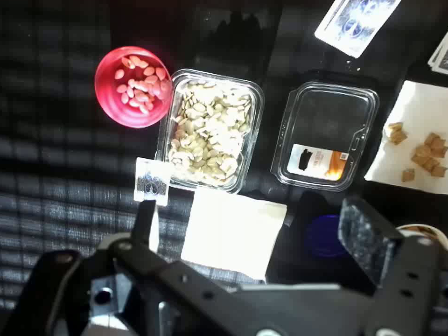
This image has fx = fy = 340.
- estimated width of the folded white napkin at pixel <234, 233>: 16.8 cm
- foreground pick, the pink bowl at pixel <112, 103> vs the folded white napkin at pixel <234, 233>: the pink bowl
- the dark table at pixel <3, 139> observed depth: 64.3 cm
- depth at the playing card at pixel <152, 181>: 63.6 cm
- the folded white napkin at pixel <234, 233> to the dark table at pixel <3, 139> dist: 47.0 cm
